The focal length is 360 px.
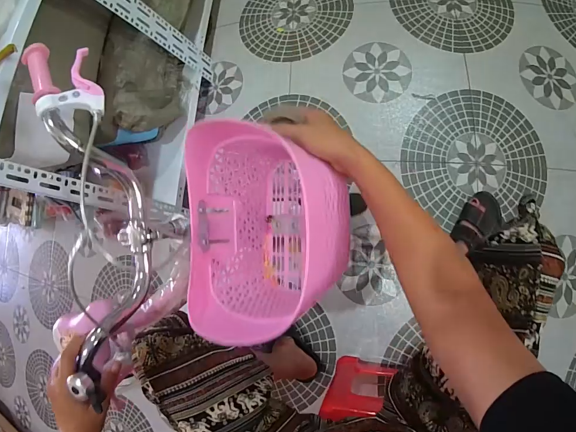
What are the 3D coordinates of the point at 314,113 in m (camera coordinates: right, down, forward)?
(0.038, -0.136, 0.468)

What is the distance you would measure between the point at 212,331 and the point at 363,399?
359 millimetres

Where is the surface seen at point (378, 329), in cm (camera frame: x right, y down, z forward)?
(22.2, 26.5, 81.2)

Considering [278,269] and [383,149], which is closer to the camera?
[278,269]

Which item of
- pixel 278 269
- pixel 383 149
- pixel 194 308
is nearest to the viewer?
pixel 194 308

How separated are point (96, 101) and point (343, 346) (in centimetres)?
74.3

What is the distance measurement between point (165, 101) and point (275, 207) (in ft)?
1.97

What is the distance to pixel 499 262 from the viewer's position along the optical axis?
1.156ft

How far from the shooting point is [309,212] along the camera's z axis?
0.34 metres

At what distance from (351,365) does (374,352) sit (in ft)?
0.23

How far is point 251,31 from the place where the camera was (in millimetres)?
1073

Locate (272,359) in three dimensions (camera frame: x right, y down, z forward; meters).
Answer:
(-0.028, 0.331, 0.787)

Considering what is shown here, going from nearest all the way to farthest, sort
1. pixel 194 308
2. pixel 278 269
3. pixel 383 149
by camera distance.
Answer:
pixel 194 308 → pixel 278 269 → pixel 383 149

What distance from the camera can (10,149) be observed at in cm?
61.5

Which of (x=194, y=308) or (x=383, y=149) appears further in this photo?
(x=383, y=149)

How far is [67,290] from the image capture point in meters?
1.23

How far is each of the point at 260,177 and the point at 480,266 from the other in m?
0.34

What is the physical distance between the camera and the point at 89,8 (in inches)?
29.59

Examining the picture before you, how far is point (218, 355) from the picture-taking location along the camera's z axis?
0.51 meters

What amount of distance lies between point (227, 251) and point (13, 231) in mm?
1619

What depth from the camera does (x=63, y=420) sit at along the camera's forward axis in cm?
30.7

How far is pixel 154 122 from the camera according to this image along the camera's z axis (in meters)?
0.88
